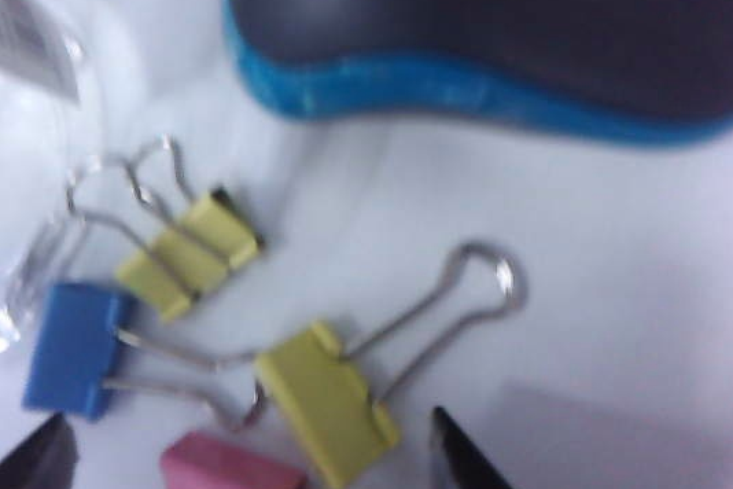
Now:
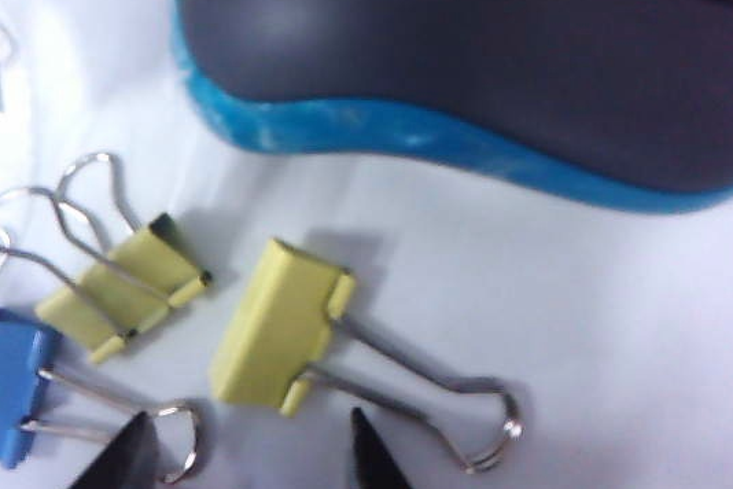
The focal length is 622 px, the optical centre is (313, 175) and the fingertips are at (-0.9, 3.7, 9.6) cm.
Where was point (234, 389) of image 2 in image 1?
[286, 345]
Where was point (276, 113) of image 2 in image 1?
[317, 80]
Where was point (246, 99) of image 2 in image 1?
[290, 71]
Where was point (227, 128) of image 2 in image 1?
[274, 100]
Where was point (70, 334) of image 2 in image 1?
[143, 296]
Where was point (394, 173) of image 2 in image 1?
[425, 134]
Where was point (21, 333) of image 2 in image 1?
[100, 296]
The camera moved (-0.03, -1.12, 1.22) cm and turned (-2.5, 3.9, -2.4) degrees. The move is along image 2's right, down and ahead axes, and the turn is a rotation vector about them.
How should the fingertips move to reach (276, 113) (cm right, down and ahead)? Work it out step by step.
Same point in image 1: (317, 80)
Lens distortion: small
With the camera's turn undone = (317, 80) rotated by (2.5, -3.9, 2.4) degrees = (279, 51)
Parallax in y = 51 - 113 = -62 px
Pixels from centre = 51 - 175 = -124 px
Depth = (focal length * move down - pixels from centre * move ahead) / parallax = (622 * (-1.12) - (-124) * 1.22) / (-62) = (-696.64 - (-151.28)) / (-62) = -545.36 / (-62) = 8.8 cm
Right of the camera = (x - centre x) * depth / focal length = (276 - 313) * 8.8 / 622 = -0.5 cm
Down from the camera = (y - centre y) * depth / focal length = (113 - 175) * 8.8 / 622 = -0.9 cm
From the fingertips = (right, down, depth) - fingertips = (-0.5, -0.9, 8.8) - (-0.9, 3.7, 9.6) = (0.4, -4.6, -0.8) cm
Between the fingers? no
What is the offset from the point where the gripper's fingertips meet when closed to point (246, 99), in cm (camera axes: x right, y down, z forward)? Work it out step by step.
Same point in image 1: (290, 71)
Lens distortion: small
With the camera's turn undone = (290, 71) rotated by (2.5, -3.9, 2.4) degrees = (252, 41)
Parallax in y = 41 - 99 = -58 px
Pixels from centre = 41 - 175 = -134 px
Depth = (focal length * move down - pixels from centre * move ahead) / parallax = (622 * (-1.12) - (-134) * 1.22) / (-58) = (-696.64 - (-163.48)) / (-58) = -533.16 / (-58) = 9.2 cm
Right of the camera = (x - centre x) * depth / focal length = (246 - 313) * 9.2 / 622 = -1.0 cm
Down from the camera = (y - centre y) * depth / focal length = (99 - 175) * 9.2 / 622 = -1.1 cm
From the fingertips = (right, down, depth) - fingertips = (-1.0, -1.1, 9.2) - (-0.9, 3.7, 9.6) = (-0.1, -4.8, -0.4) cm
Between the fingers? no
